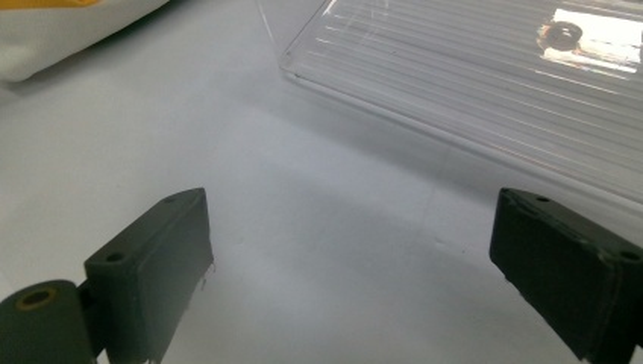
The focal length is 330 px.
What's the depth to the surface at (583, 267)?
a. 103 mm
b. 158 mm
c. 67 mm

c

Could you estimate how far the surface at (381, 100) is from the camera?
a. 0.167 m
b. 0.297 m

a

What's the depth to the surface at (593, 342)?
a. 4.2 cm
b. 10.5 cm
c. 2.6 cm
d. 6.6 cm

d

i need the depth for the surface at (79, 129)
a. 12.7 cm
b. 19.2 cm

b

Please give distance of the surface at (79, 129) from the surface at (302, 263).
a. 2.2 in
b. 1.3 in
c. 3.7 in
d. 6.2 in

d

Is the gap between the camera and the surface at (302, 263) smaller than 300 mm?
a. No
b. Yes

b

